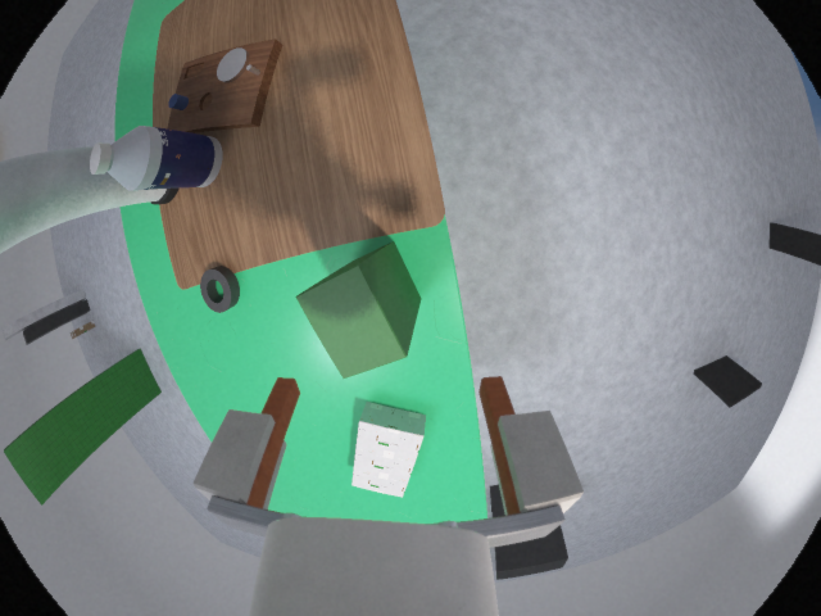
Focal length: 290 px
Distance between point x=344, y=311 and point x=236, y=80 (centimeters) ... 31.6 centimetres
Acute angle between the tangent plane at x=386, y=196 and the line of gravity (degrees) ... 90 degrees
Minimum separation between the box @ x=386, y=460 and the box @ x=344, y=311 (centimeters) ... 12.3 centimetres
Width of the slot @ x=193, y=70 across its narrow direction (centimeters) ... 2.0 centimetres
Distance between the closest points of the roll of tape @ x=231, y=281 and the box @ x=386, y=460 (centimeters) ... 21.5 centimetres
